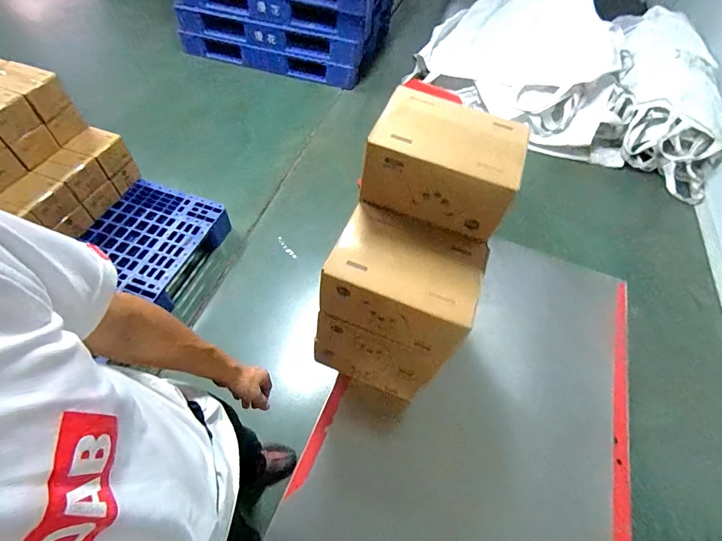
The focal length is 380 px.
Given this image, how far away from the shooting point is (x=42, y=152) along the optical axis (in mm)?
1514

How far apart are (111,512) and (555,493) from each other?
2.525 ft

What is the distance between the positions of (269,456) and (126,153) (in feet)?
4.66

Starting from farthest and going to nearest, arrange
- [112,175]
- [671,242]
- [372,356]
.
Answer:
[671,242] → [112,175] → [372,356]

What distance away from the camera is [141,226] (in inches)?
63.66

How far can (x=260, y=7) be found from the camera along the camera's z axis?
232.5 centimetres

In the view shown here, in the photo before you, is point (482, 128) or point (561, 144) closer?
point (482, 128)

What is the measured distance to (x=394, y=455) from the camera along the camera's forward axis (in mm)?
918

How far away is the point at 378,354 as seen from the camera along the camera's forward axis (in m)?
0.66

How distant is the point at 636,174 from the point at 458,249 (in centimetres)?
227.4

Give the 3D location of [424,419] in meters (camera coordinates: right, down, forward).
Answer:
(0.159, 0.371, 0.945)

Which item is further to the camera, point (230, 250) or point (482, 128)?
point (230, 250)

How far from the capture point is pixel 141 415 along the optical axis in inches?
14.72

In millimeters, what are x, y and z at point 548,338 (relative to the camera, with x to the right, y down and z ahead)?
(441, 161, 892)

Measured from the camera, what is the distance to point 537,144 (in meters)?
2.28

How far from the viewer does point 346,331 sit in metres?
0.63

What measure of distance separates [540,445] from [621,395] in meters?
0.21

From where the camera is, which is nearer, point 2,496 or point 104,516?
point 2,496

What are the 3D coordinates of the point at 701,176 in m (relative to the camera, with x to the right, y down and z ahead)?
(1.865, -0.517, 2.073)

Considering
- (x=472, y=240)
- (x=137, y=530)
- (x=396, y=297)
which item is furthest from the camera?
(x=472, y=240)

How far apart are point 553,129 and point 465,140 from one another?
6.877ft

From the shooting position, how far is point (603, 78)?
2.13 m

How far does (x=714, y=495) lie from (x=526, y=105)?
2.02 meters
